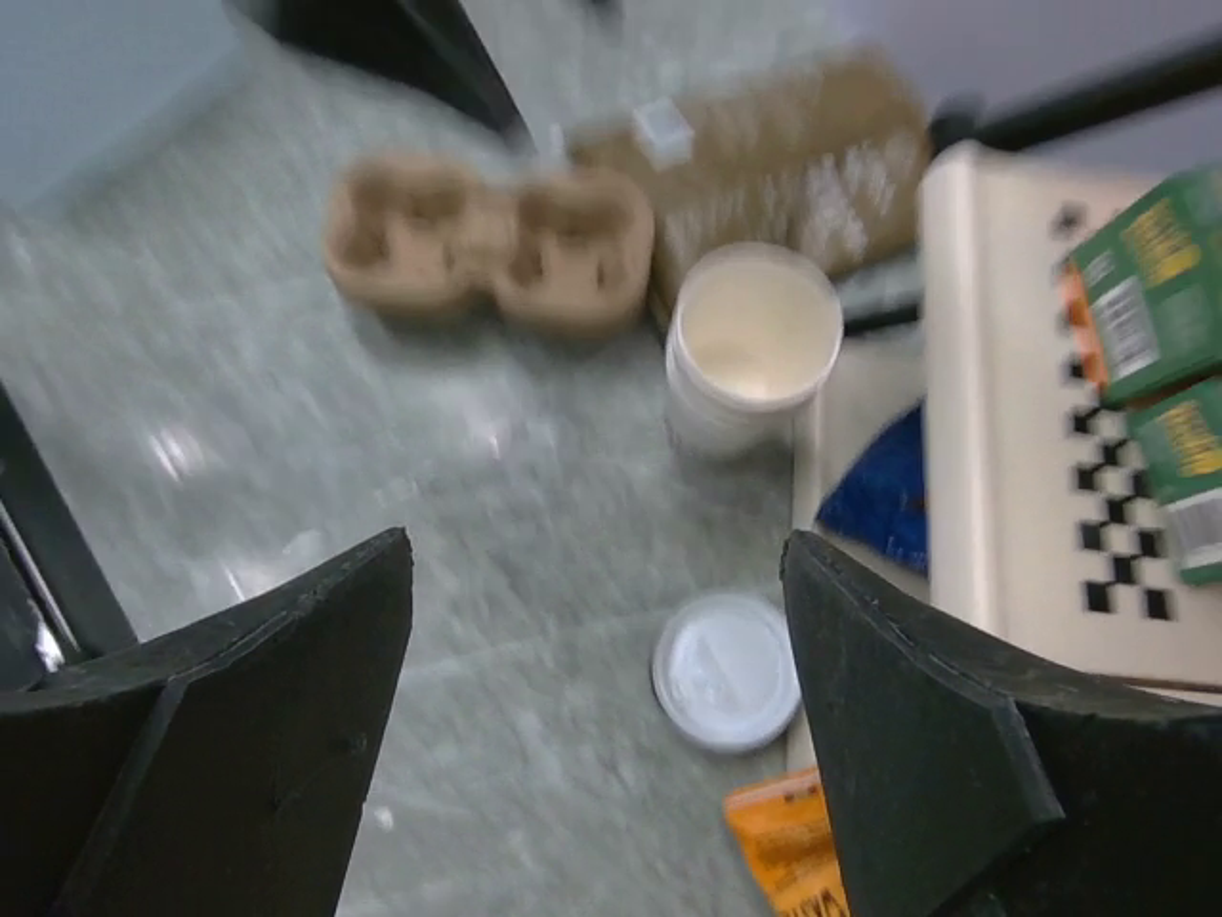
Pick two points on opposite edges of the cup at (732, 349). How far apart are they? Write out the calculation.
Physical size ≈ 8.5 cm
Opposite edges: (668, 334), (828, 372)
Size in the image = √((828 − 668)² + (372 − 334)²) = 164 px
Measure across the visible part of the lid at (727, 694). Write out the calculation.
Physical size ≈ 9.3 cm
Opposite edges: (708, 597), (739, 752)
Size in the image = √((739 − 708)² + (752 − 597)²) = 158 px
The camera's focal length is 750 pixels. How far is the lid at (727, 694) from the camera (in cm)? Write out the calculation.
Distance = focal length × physical size ÷ size in the image = 750 × 9.3 ÷ 158 = 44.1 cm
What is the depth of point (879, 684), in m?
0.09
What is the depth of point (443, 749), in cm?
46.5
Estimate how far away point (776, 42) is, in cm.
64.2
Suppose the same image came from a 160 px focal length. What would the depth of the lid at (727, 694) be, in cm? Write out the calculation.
Distance = focal length × physical size ÷ size in the image = 160 × 9.3 ÷ 158 = 9.4 cm
